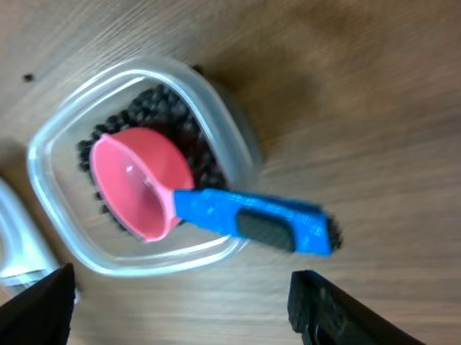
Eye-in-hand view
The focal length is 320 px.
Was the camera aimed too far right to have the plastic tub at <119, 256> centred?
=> yes
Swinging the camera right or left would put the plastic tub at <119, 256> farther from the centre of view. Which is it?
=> right
